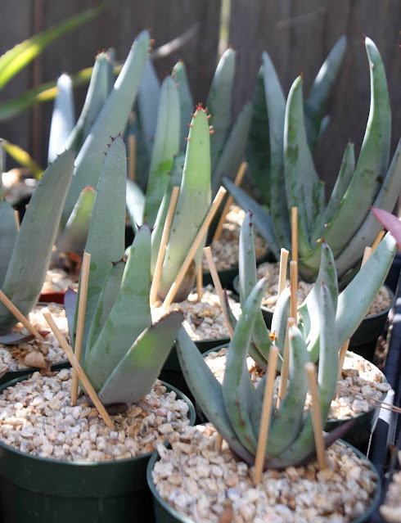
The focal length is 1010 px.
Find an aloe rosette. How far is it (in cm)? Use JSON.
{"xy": [119, 297], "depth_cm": 58.7}
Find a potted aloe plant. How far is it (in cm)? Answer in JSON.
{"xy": [310, 190], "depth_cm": 81.8}
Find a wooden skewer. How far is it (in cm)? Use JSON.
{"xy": [80, 321], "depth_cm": 61.4}
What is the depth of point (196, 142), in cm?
72.4
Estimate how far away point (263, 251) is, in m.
0.910
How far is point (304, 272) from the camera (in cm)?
80.9
